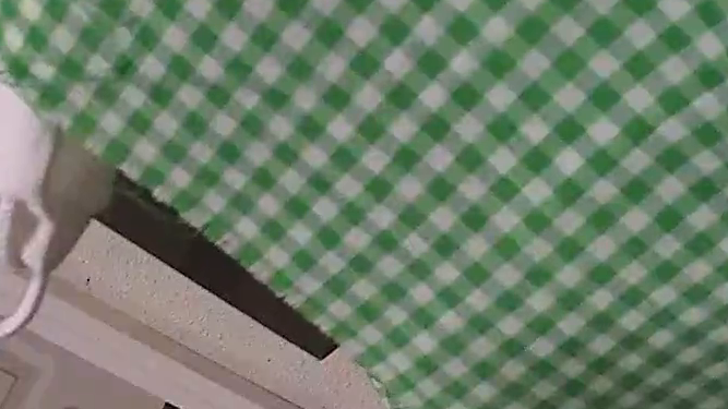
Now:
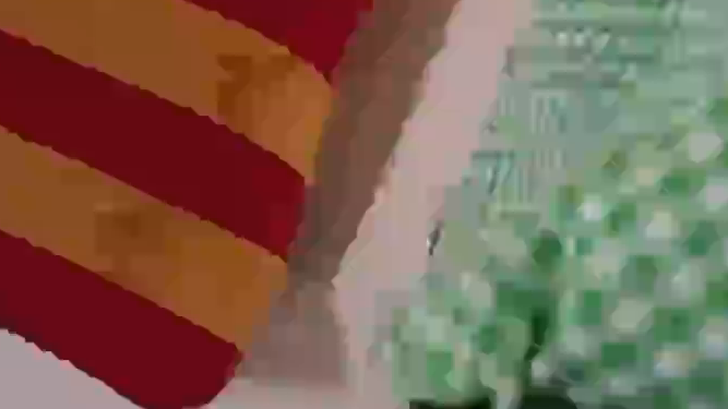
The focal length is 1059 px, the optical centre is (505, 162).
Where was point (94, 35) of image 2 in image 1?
out of view
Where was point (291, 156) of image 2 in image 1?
out of view
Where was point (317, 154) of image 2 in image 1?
out of view
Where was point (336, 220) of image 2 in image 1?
out of view
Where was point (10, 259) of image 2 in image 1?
out of view
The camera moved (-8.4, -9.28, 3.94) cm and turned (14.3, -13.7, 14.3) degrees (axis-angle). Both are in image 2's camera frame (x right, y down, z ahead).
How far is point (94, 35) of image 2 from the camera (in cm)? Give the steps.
Same point in image 1: out of view, so can't triangulate
Depth by eye ≈ 47.7 cm
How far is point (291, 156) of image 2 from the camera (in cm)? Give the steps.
Same point in image 1: out of view, so can't triangulate
Depth by eye ≈ 48.5 cm
